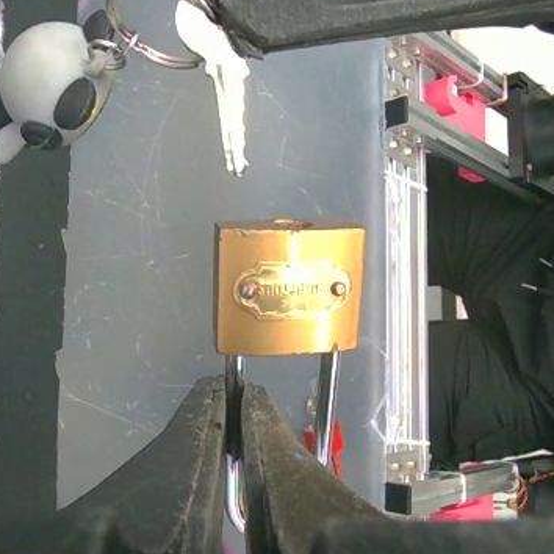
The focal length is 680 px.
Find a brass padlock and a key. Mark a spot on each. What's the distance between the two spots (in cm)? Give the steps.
Brass padlock: pixel (288, 260), depth ≈ 13.0 cm
Key: pixel (205, 41), depth ≈ 12.2 cm
Gap across the image ≈ 4.2 cm
Depth gap = 13.0 - 12.2 = 0.8 cm
Straight-line distance = √(gap across the image² + depth gap²) = √(4.2² + 0.8²) = 4.3 cm
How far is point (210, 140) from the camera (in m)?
0.553
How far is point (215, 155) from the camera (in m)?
0.556
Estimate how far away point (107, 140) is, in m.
0.481
